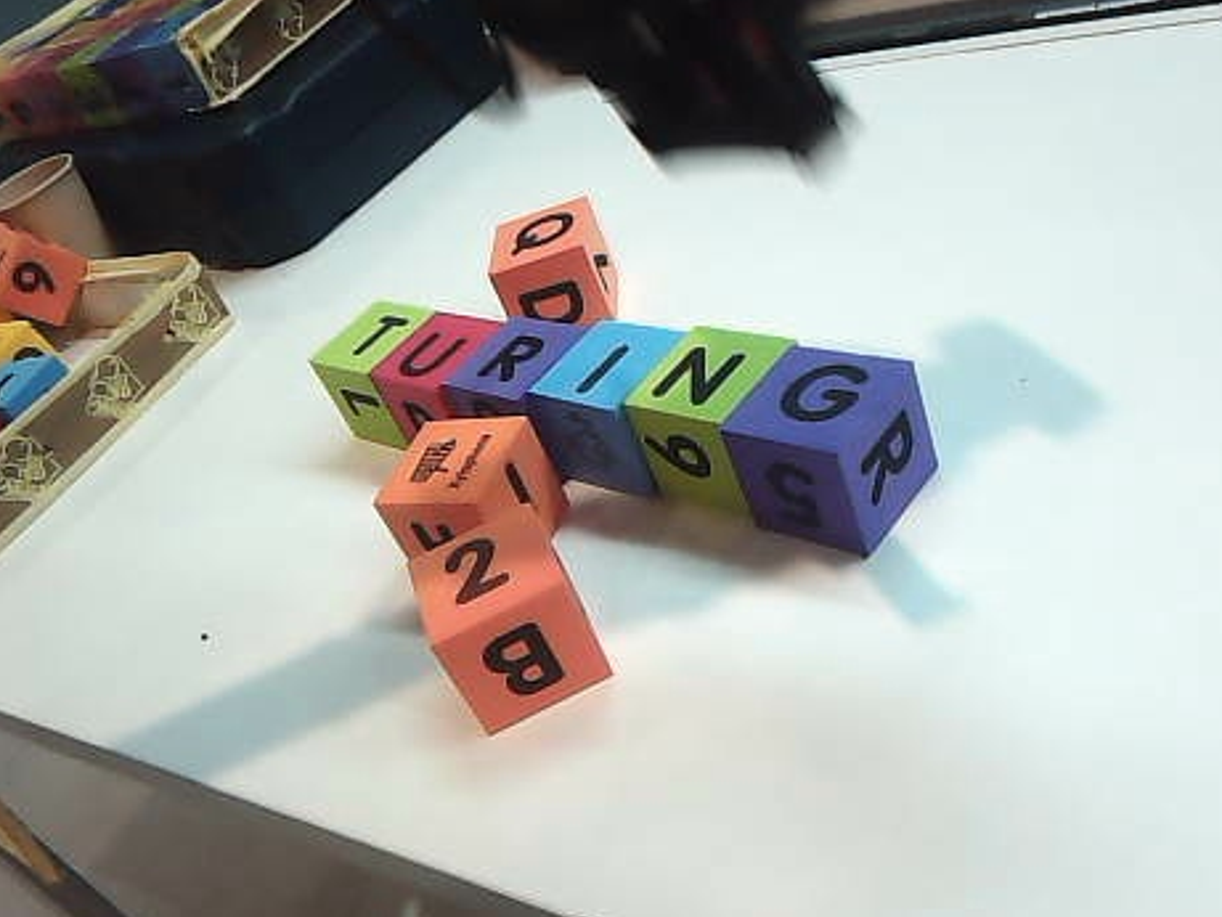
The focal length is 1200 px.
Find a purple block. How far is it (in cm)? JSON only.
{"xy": [833, 449], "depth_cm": 39.8}
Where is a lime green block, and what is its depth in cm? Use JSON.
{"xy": [685, 401], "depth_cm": 44.8}
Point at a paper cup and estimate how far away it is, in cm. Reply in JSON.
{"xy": [43, 197], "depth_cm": 85.7}
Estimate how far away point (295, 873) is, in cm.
152.5
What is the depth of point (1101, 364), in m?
0.453
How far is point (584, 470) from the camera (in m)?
0.508
